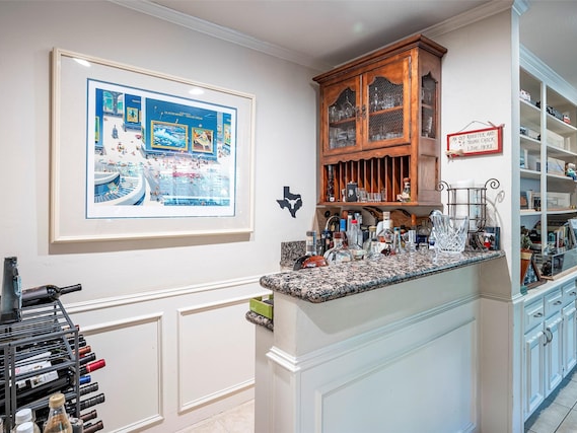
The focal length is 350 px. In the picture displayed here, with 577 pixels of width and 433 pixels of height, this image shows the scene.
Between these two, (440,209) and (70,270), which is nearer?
(70,270)

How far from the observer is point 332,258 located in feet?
6.88

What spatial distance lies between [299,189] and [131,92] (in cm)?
134

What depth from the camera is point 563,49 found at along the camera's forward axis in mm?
2475

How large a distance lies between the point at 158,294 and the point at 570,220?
3.54 m

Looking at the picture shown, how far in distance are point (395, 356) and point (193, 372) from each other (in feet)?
4.49

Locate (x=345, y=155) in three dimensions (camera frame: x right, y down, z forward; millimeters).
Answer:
(420, -448, 2547)

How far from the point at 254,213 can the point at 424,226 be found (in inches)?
46.0

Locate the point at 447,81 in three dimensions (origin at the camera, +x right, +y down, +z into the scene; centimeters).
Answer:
(99, -83, 213)

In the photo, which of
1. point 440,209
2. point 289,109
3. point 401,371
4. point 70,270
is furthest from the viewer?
point 289,109

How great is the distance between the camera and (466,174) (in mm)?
2030

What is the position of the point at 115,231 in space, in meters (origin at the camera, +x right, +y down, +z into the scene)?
(-0.95, 0.08, 1.93)

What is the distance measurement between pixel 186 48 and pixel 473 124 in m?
1.79

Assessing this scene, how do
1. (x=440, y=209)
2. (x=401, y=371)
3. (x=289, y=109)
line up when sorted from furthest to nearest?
1. (x=289, y=109)
2. (x=440, y=209)
3. (x=401, y=371)

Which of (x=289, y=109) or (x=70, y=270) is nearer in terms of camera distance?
(x=70, y=270)

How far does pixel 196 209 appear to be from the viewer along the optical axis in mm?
2197

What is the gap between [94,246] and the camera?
189 centimetres

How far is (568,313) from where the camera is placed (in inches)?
100

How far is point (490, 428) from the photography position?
192 centimetres

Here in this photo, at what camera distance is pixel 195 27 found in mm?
2172

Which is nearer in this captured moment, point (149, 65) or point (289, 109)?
point (149, 65)

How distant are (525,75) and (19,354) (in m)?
3.44

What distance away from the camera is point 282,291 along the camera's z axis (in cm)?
112
